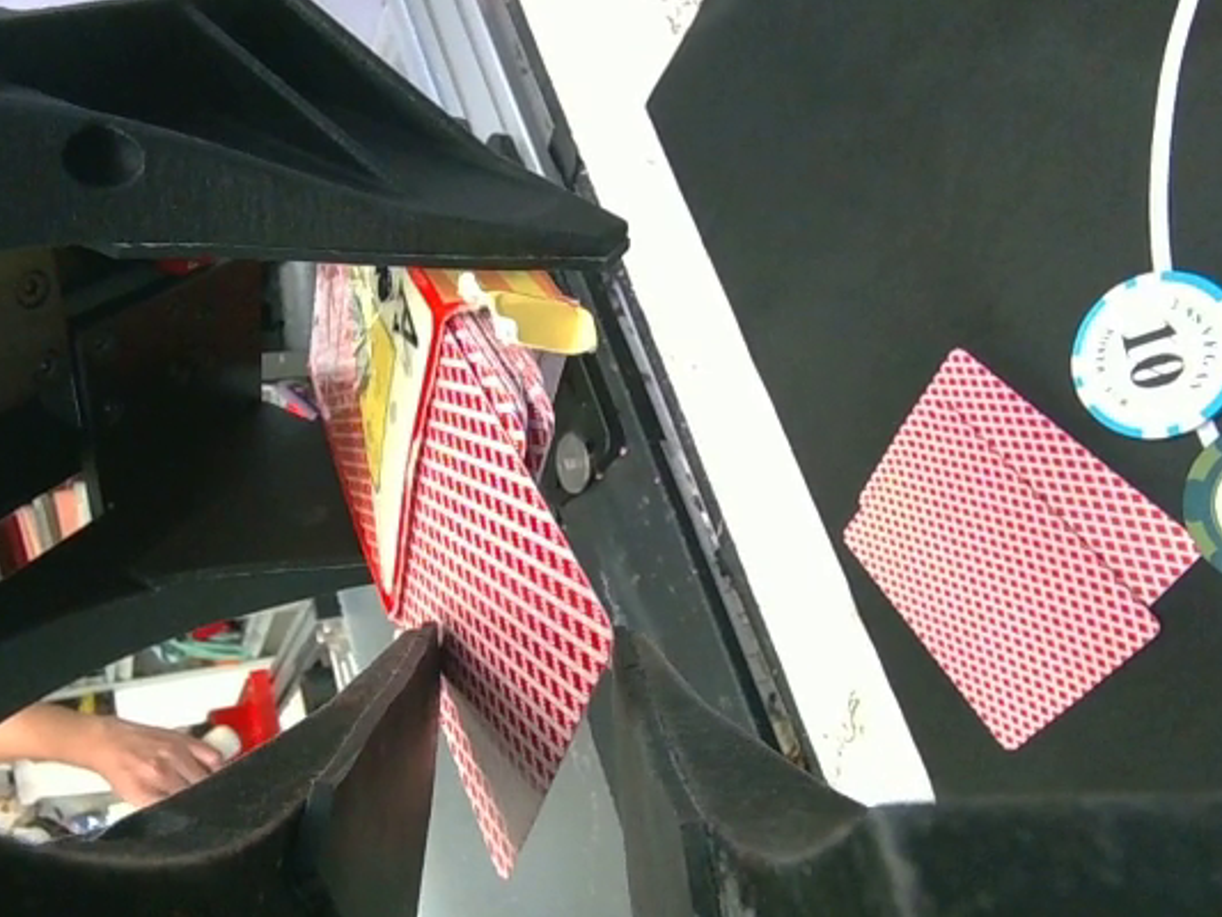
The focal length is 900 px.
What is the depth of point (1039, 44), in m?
0.23
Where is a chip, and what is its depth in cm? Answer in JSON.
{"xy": [1163, 345], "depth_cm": 21.4}
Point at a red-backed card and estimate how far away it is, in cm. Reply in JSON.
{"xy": [1021, 613], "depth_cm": 25.7}
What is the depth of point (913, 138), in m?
0.27
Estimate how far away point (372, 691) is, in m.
0.11
